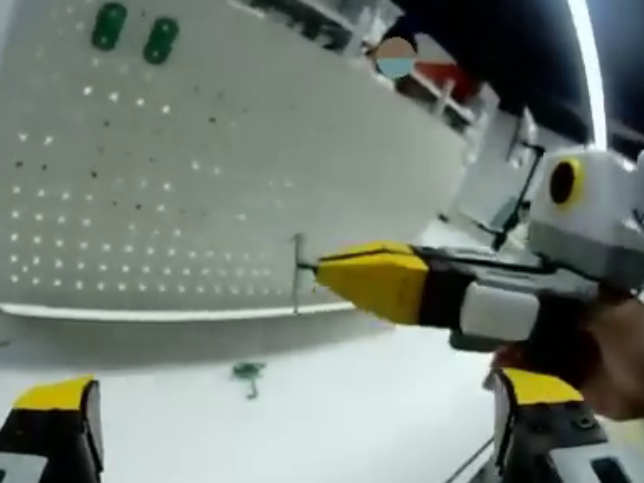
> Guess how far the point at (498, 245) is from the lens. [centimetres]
The camera is 217.4 cm from the point at (498, 245).
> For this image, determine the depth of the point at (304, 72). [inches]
About 14.2 in.
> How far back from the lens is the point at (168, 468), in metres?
Close to 0.245 m.
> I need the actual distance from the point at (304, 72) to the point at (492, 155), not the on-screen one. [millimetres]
It's about 5069 mm.
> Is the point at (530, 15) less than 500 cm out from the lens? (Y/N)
Y.
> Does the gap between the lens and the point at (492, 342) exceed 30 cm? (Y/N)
N.
